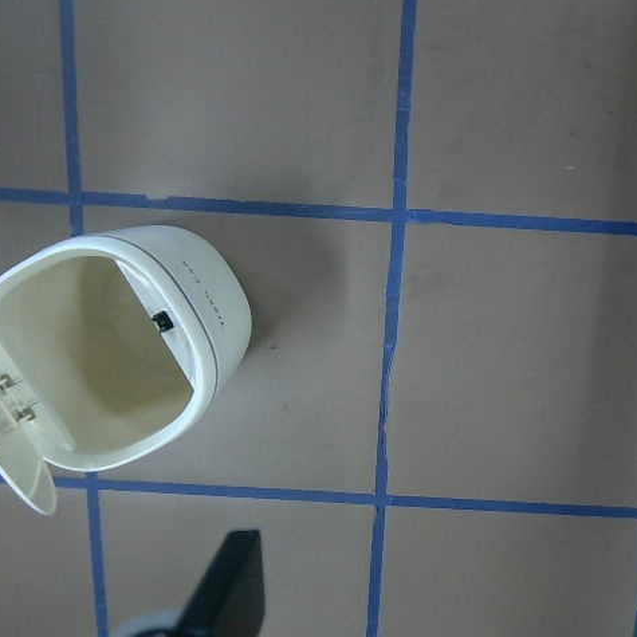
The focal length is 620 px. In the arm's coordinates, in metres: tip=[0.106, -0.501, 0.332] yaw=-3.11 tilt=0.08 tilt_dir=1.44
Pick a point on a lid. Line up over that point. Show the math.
Lid: at (0, 419)
Spot straight below the gripper: (423, 316)
Error right in the picture: about -0.237 m
Error up in the picture: about -0.028 m
Picture right, in the arm's axes = (cos(yaw), sin(yaw)) = (cos(-3.11), sin(-3.11)) = (-1.000, -0.032)
Picture up, in the arm's axes = (-sin(yaw), cos(yaw)) = (0.032, -1.000)
Move = error right * picture right + error up * picture up = -0.237 * (-1.000, -0.032) + (-0.028) * (0.032, -1.000) = (0.236, 0.036) m
New position = tip + move = (0.106, -0.501) + (0.236, 0.036) = (0.342, -0.465) m
Length of the move = sqrt(0.236^2 + 0.036^2) = 0.239 m
Lined up already (within 0.02 m)? 0.239 >= 0.02, so no
